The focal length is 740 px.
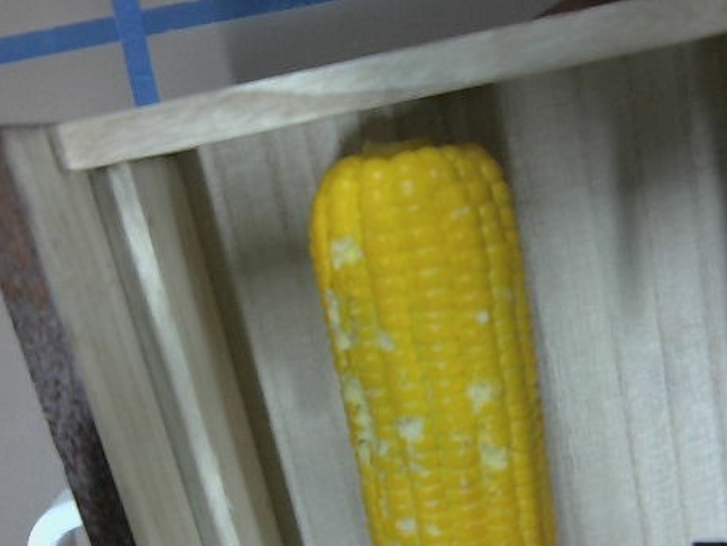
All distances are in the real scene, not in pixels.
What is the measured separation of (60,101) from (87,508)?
221mm

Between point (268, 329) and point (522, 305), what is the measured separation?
6.1cm

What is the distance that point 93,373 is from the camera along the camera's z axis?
0.483ft

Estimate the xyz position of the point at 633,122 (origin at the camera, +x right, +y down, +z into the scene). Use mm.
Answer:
(61, -34, 166)

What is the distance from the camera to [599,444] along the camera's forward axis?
0.614ft

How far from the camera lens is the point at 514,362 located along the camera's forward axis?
155 mm

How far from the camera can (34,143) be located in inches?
5.54

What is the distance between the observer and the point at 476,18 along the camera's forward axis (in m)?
0.32

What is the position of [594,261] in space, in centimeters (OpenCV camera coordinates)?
(5.5, -0.3, 17.5)

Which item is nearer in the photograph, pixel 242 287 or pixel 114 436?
pixel 114 436

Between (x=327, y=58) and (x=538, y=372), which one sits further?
(x=327, y=58)

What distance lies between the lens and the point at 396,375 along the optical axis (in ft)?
0.49

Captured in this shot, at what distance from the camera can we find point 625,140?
0.17 meters

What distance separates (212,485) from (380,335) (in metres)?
0.06

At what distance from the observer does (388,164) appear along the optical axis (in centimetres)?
14.6

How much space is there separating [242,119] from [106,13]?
7.79 inches

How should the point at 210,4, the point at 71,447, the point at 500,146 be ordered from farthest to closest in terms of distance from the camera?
the point at 210,4 → the point at 500,146 → the point at 71,447

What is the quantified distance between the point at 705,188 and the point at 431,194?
71 mm

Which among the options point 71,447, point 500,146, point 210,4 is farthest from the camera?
point 210,4

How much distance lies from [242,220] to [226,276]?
0.01 metres

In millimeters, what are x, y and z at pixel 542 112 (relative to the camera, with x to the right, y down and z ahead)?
(40, -36, 165)

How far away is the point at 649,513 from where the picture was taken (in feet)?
0.63
